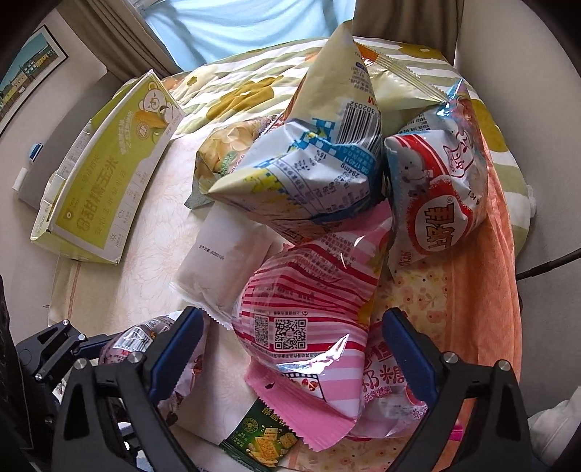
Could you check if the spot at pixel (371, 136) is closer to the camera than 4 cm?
No.
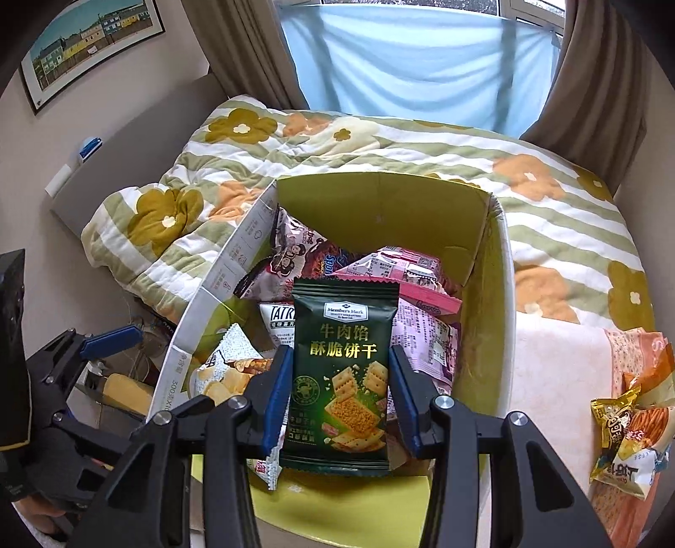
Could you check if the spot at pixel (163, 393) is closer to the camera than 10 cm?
No.
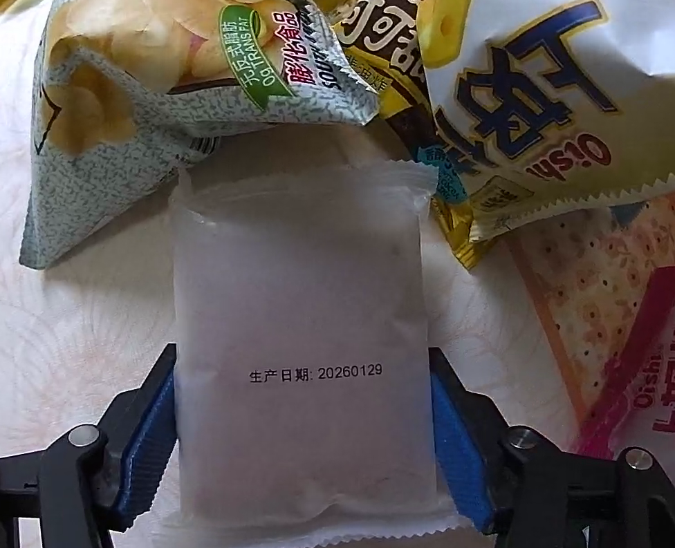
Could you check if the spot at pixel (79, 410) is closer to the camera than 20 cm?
Yes.
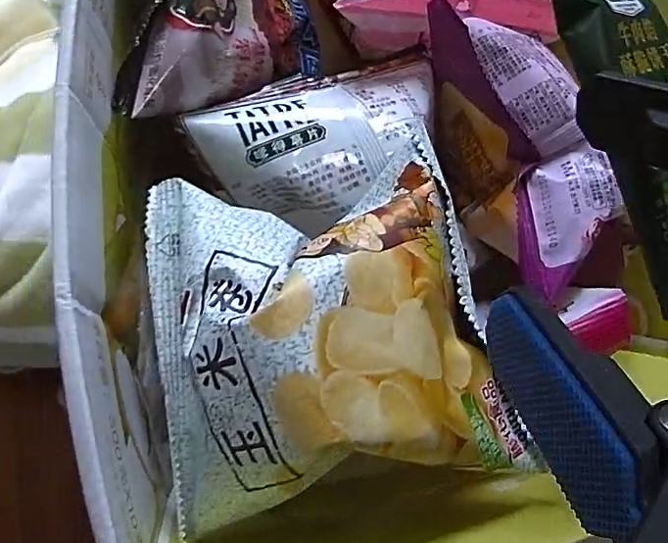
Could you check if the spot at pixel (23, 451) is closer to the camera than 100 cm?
Yes.
